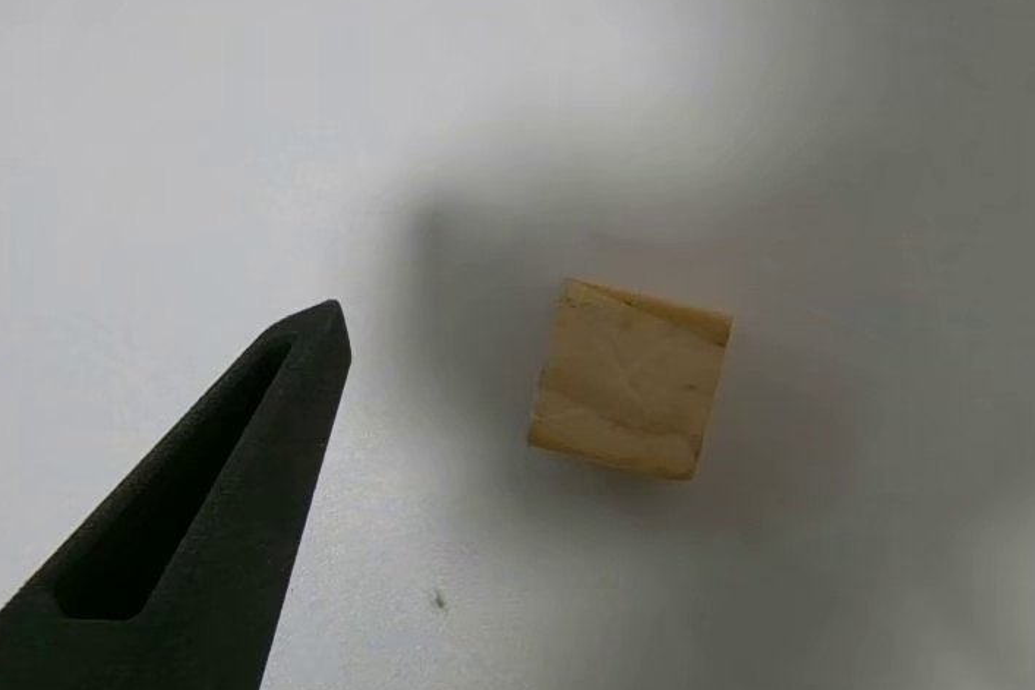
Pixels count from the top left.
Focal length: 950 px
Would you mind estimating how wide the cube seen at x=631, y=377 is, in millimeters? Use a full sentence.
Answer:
From the image, the width of the cube seen at x=631, y=377 is estimated at 25 mm.
